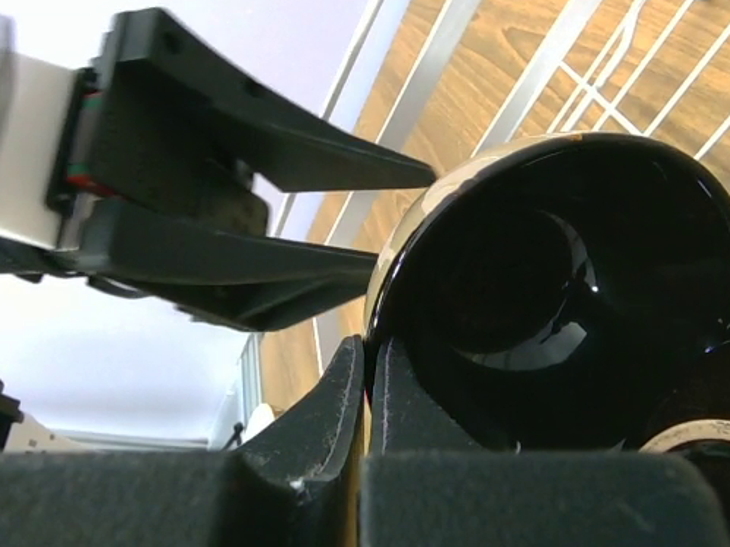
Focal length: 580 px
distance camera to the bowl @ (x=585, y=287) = 187 mm
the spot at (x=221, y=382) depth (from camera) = 981 mm
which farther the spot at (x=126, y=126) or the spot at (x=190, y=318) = the spot at (x=190, y=318)
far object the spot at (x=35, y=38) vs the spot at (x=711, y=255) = the spot at (x=35, y=38)
